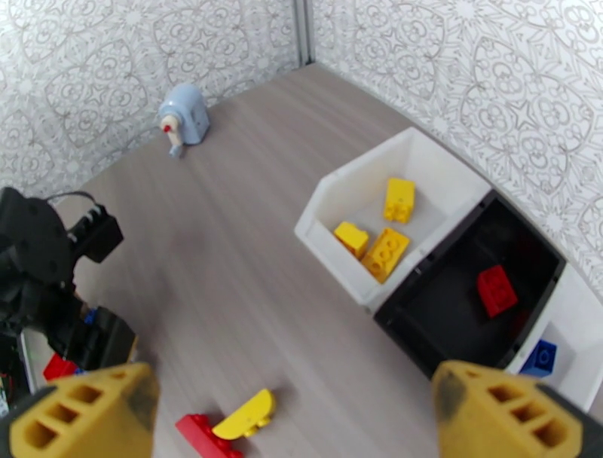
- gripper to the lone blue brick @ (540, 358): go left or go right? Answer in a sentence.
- With the gripper as reference, the lone blue brick @ (540, 358) sits to the right.
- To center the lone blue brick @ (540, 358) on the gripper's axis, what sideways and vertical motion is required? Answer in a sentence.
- The alignment correction needed for the lone blue brick @ (540, 358) in the end effector's frame is 236 millimetres to the right and 123 millimetres down.
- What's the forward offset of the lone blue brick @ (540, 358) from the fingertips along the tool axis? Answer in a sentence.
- The along-axis distance from the fingertips to the lone blue brick @ (540, 358) works out to 74 millimetres.
